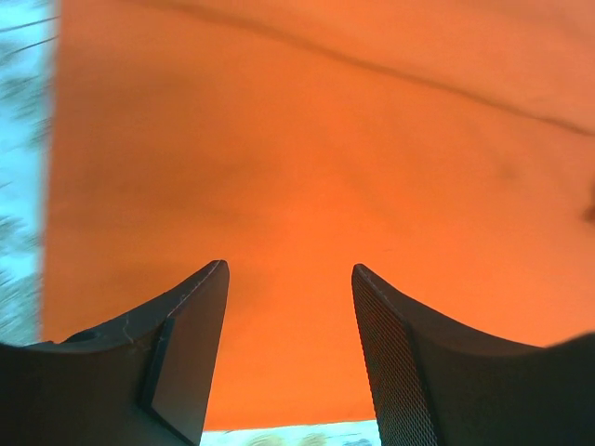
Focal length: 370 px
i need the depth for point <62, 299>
The camera is separated from point <62, 299> by 0.195 metres.
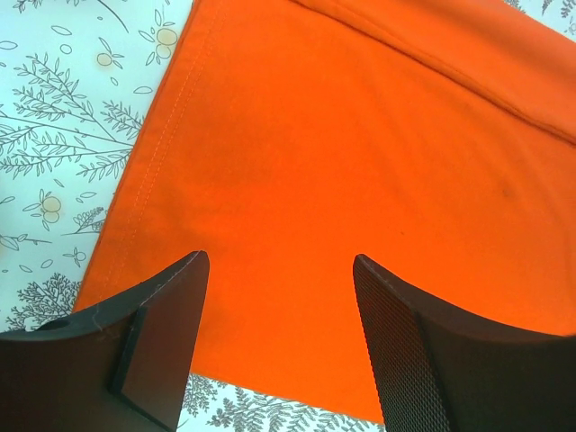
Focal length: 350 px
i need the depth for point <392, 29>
The camera is separated from point <392, 29> by 0.260 metres.
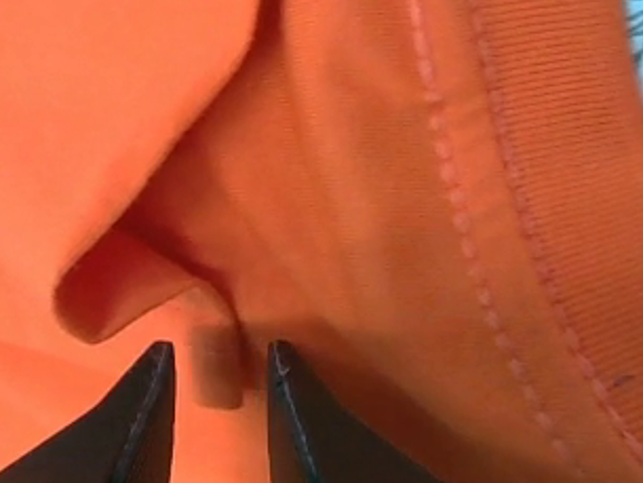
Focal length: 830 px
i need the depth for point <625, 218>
The camera is separated from point <625, 218> by 0.113 metres.
